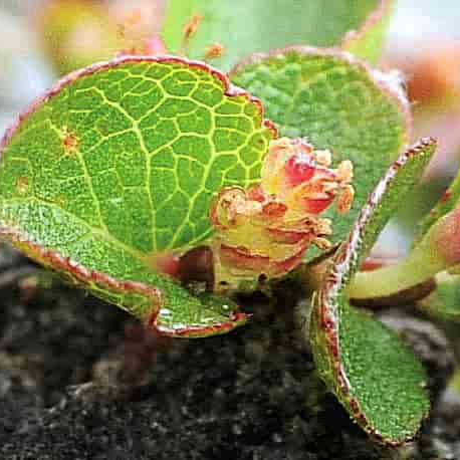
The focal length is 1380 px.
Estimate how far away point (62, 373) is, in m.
0.073
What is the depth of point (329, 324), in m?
0.059
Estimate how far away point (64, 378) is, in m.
0.073
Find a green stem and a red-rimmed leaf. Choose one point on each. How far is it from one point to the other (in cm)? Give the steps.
Green stem: at (398, 275), depth ≈ 6.8 cm
Red-rimmed leaf: at (362, 336), depth ≈ 6.5 cm
Offset across the image ≈ 0.3 cm
Depth offset = 6.8 - 6.5 = 0.3 cm
Straight-line distance = sqrt(offset across the image^2 + depth offset^2) = sqrt(0.3^2 + 0.3^2) = 0.4 cm
